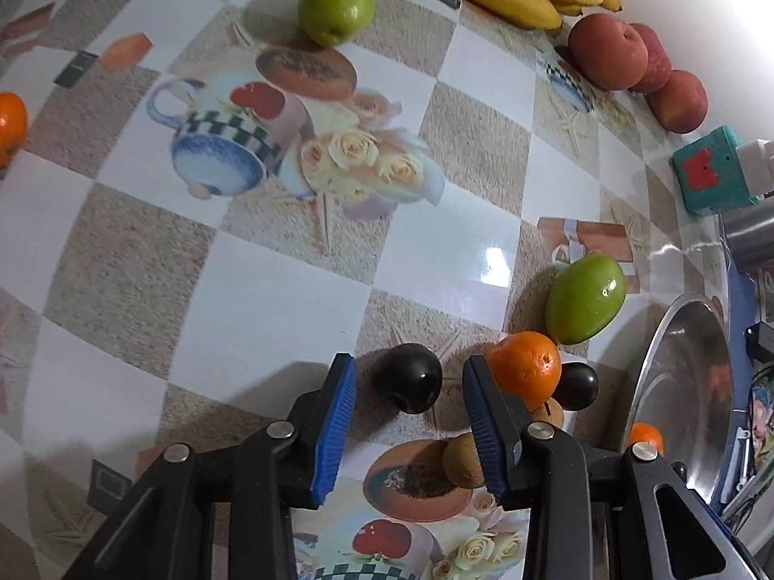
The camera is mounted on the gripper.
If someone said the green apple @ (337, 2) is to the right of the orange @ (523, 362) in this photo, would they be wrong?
yes

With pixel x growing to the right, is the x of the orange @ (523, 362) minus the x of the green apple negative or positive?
positive

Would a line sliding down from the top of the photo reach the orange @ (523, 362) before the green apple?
no

